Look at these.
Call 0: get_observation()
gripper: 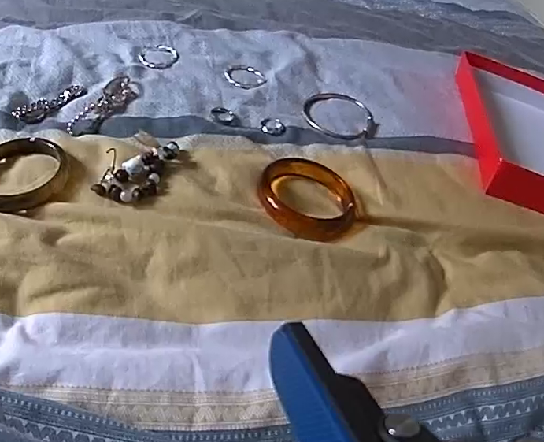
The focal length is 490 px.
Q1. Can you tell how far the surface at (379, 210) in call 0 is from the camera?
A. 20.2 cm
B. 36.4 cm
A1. B. 36.4 cm

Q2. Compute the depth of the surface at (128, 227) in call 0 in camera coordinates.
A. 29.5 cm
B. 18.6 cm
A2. A. 29.5 cm

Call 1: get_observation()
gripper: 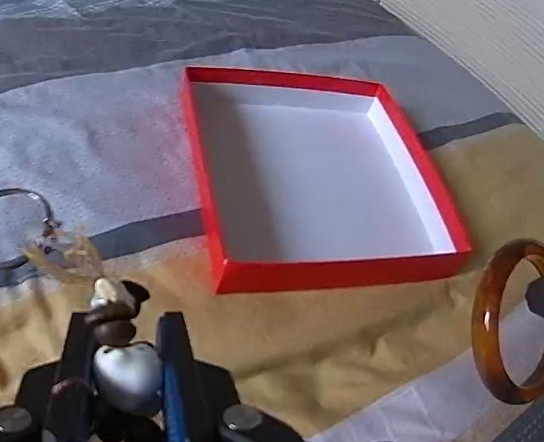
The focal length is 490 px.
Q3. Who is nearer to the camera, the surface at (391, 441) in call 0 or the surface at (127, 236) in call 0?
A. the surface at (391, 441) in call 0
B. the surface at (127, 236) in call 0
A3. A. the surface at (391, 441) in call 0

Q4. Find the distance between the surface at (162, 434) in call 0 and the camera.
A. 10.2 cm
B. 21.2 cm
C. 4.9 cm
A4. B. 21.2 cm

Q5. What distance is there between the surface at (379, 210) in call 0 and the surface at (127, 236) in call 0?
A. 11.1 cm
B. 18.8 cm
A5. B. 18.8 cm

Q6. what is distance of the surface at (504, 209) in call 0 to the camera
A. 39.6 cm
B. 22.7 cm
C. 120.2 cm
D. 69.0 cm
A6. A. 39.6 cm

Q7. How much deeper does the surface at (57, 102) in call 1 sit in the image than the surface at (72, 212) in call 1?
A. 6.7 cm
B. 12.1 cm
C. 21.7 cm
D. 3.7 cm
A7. A. 6.7 cm

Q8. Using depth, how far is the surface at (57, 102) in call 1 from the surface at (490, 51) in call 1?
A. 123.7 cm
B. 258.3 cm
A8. A. 123.7 cm

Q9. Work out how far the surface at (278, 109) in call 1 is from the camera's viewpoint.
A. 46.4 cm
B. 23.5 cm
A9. A. 46.4 cm

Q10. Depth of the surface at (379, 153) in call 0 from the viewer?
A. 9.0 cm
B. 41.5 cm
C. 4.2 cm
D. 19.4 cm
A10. B. 41.5 cm

